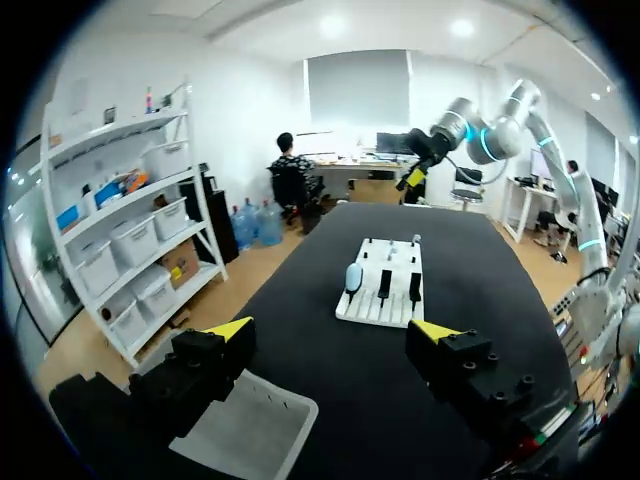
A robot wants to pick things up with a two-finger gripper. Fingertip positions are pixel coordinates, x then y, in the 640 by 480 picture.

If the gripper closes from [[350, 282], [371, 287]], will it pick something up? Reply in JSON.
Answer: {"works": false, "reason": "finger_hits_object"}

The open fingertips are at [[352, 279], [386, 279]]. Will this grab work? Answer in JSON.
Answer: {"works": false, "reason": "finger_hits_object"}

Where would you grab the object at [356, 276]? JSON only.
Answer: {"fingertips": [[341, 281], [366, 284]]}

